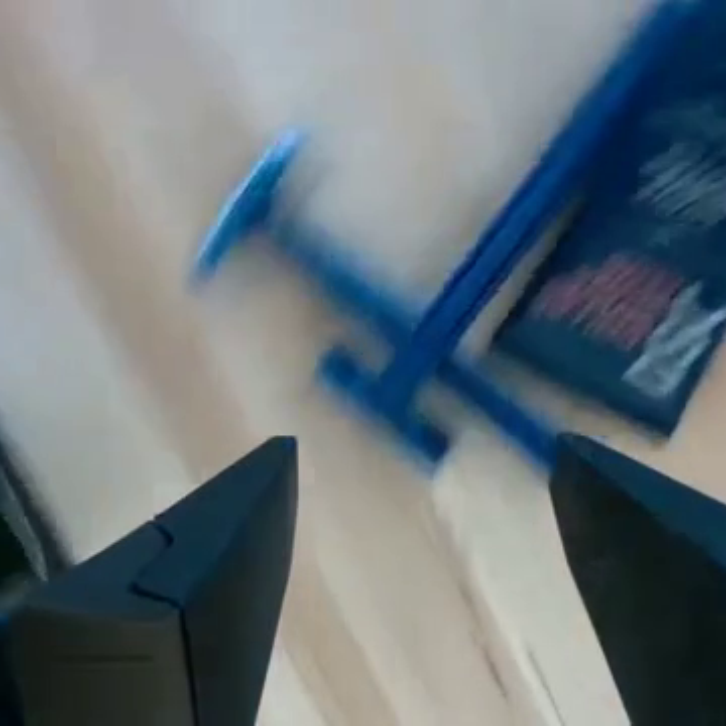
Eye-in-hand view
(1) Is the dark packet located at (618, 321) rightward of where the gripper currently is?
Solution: yep
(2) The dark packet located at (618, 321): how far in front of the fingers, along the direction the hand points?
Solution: about 0.04 metres
